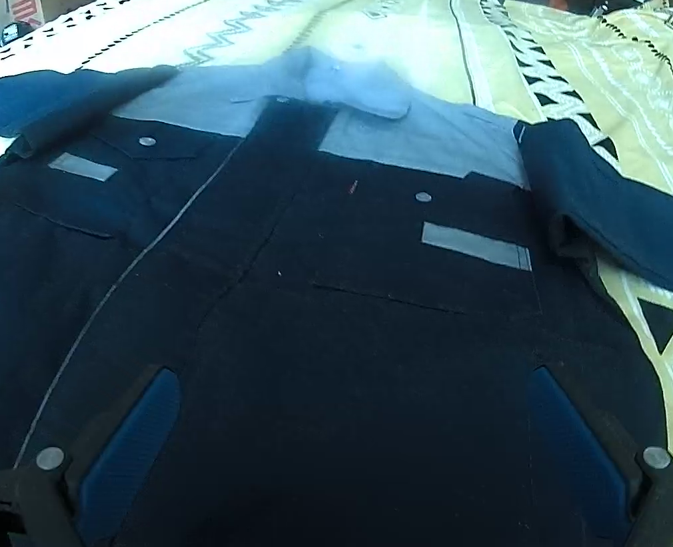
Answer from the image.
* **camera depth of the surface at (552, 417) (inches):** 3.6
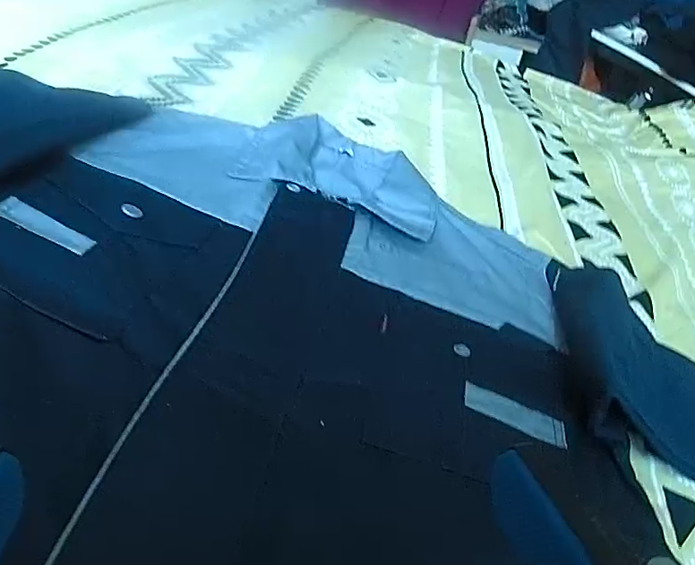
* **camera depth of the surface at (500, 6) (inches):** 59.2
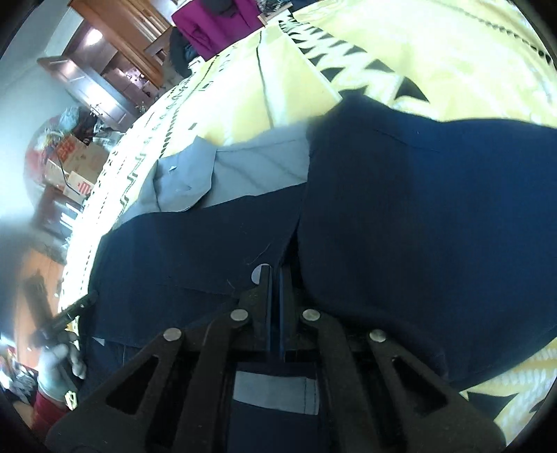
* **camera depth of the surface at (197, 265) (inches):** 7.8
